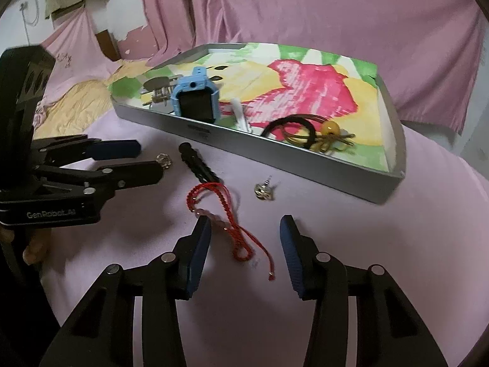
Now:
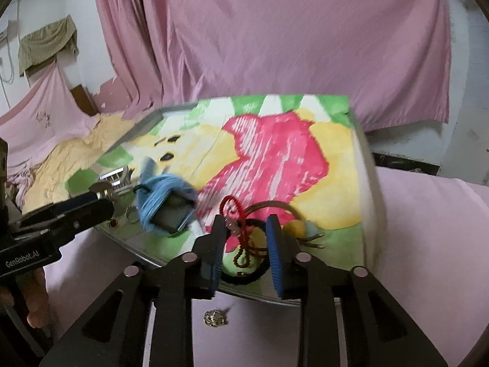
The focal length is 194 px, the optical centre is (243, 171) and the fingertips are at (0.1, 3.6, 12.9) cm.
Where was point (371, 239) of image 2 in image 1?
[392, 157]
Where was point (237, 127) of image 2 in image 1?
[282, 67]
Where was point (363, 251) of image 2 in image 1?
[385, 160]
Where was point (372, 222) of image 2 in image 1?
[392, 147]
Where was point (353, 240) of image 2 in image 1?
[377, 153]
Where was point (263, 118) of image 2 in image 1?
[305, 65]
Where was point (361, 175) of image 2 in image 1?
[383, 118]
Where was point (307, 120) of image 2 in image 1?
[342, 74]
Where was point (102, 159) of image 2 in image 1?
[148, 73]
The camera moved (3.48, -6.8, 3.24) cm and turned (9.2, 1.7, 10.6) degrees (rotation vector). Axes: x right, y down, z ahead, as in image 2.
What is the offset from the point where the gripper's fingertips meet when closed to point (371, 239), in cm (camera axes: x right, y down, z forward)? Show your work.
Same point in image 1: (392, 157)
Lens distortion: too large to triangulate
Depth ≈ 10.9 cm
Right of the camera ≈ 9.1 cm
Down from the camera ≈ 4.8 cm
Offset = (right, down, depth) - fingertips = (9.1, 4.8, 10.9) - (0.1, 3.6, 12.9) = (9.0, 1.2, -2.0) cm
Would closing now pinch that exact spot? no
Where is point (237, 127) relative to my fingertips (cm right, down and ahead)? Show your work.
Same point in image 1: (282, 67)
Lens distortion: too large to triangulate
Depth ≈ 27.4 cm
Right of the camera = (x - centre x) * depth / focal length = (237 - 243) * 27.4 / 194 = -0.8 cm
Down from the camera = (y - centre y) * depth / focal length = (127 - 171) * 27.4 / 194 = -6.2 cm
Offset = (right, down, depth) - fingertips = (-0.8, -6.2, 27.4) - (0.1, 3.6, 12.9) = (-0.9, -9.8, 14.5) cm
Would closing now pinch that exact spot? no
